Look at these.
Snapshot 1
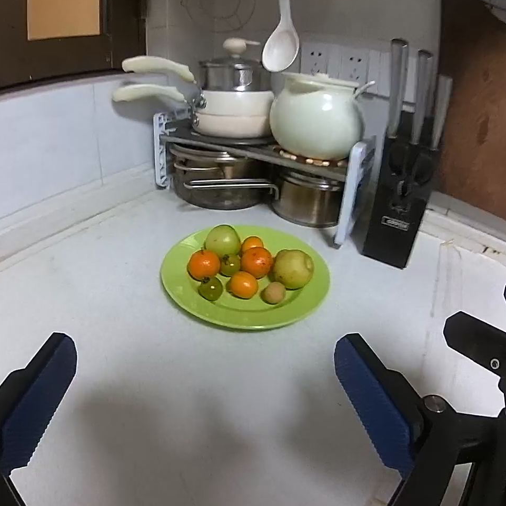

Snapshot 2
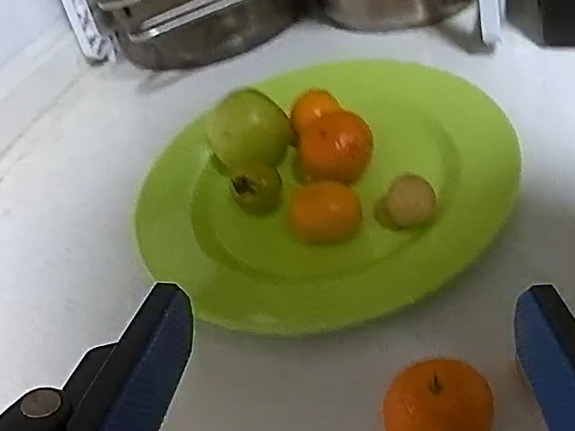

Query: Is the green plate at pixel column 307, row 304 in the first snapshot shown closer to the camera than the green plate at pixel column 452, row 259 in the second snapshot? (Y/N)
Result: N
